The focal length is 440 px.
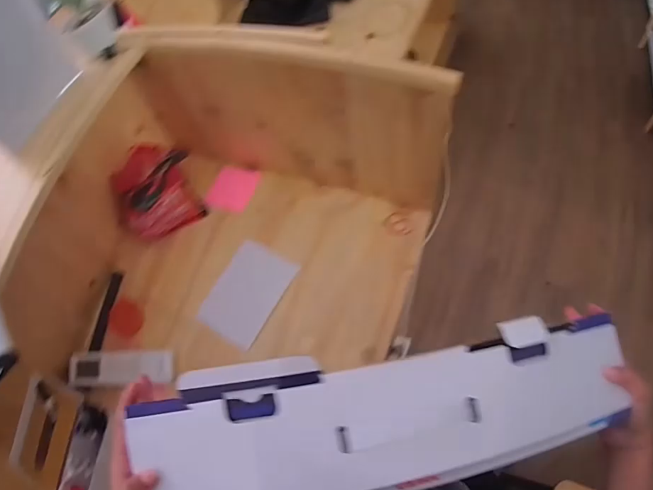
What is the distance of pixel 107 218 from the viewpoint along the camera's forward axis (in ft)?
2.15

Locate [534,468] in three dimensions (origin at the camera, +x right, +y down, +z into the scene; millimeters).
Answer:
(615, 656, 1067)

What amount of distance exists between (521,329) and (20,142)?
0.63m

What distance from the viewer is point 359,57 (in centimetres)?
46.3

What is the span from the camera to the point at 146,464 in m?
0.28

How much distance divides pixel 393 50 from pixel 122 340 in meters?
0.80

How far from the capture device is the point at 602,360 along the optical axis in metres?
0.33

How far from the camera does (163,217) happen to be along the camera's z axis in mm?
672

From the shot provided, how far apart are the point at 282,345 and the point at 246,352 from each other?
5.4cm

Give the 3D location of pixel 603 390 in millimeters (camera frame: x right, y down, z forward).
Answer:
(243, 122, 313)

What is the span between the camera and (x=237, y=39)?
0.49 m

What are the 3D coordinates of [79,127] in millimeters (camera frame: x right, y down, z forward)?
(-319, -160, 485)

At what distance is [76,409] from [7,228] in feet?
0.86

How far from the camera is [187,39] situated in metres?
0.51

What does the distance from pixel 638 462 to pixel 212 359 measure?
56.1 cm

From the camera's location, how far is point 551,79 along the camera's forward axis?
1.83 metres

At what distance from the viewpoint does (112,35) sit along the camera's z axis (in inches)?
20.55
